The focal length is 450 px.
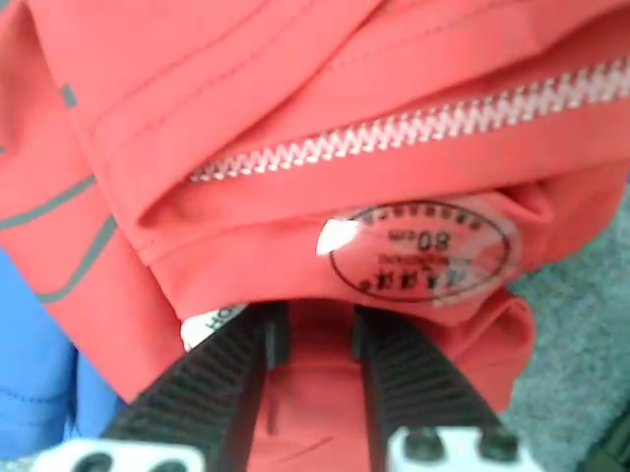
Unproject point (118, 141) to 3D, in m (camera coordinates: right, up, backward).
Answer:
(-0.038, 0.019, -0.091)

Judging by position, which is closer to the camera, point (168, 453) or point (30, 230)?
point (168, 453)

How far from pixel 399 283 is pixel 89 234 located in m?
0.075

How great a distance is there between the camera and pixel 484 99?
83mm

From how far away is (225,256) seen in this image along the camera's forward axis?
0.102m

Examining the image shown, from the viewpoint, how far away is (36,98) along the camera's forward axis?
0.333ft

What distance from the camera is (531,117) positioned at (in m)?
0.082

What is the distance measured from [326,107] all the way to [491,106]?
0.100 ft

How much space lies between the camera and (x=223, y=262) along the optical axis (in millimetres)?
102

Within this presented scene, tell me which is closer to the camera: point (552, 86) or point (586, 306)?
point (552, 86)

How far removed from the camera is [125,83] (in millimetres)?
89

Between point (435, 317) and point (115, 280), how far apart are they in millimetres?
79

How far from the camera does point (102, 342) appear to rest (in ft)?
0.392

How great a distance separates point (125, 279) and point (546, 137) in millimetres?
99

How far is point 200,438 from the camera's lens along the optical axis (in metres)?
0.080

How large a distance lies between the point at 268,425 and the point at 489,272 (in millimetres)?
72

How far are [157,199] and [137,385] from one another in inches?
2.45

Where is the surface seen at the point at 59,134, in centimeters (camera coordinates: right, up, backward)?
(-5.7, 2.3, -10.5)

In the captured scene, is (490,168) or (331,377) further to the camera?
(331,377)

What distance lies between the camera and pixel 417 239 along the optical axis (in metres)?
0.092

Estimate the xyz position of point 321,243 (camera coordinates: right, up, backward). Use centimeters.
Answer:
(0.3, -0.2, -9.6)
